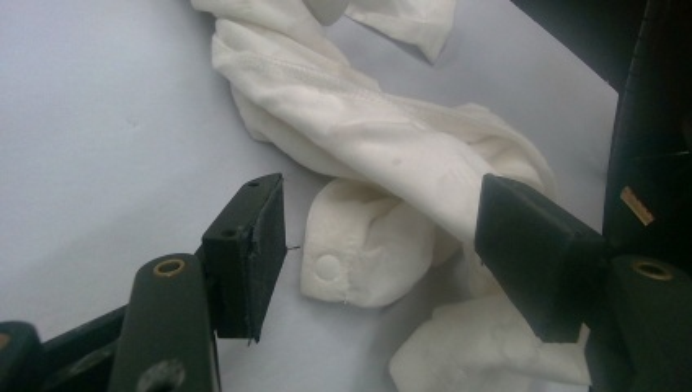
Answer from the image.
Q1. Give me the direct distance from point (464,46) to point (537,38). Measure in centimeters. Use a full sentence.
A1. The straight-line distance between point (464,46) and point (537,38) is 12.6 centimetres.

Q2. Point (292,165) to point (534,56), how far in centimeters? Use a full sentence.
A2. The distance separating point (292,165) and point (534,56) is roughly 29.4 centimetres.

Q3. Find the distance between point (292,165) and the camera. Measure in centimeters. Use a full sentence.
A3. Looking through the camera, point (292,165) is about 17.1 centimetres away.

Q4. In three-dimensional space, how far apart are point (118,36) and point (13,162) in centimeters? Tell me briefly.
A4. Straight-line distance, point (118,36) to point (13,162): 7.5 centimetres.

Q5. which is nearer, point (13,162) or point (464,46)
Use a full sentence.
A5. In the comparison between point (13,162) and point (464,46), the closer to the camera is point (13,162).

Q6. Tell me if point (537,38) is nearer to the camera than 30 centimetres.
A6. No

